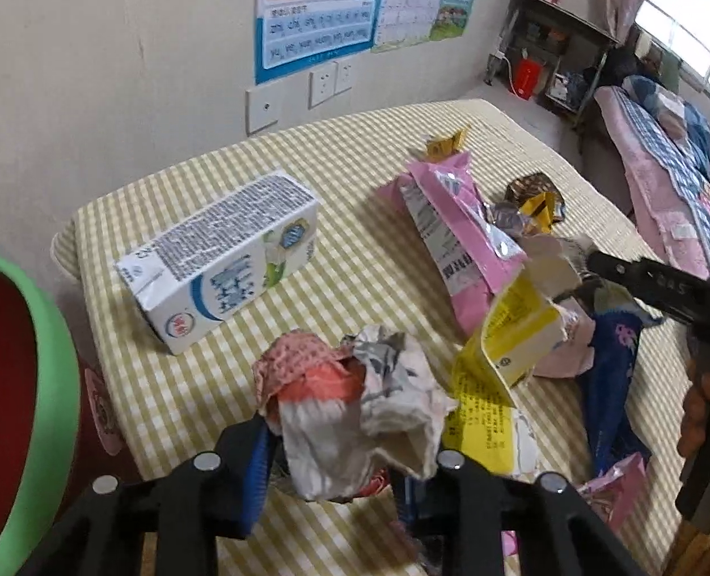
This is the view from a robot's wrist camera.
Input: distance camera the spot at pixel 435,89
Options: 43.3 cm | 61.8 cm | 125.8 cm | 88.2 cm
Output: 125.8 cm
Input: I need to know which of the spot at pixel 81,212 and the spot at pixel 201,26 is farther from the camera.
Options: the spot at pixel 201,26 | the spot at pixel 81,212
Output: the spot at pixel 201,26
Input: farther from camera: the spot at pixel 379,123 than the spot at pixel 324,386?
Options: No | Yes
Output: Yes
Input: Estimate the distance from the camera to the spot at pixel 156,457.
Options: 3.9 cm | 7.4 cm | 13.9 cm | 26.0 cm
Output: 13.9 cm
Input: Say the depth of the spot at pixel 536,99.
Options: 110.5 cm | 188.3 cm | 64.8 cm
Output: 188.3 cm
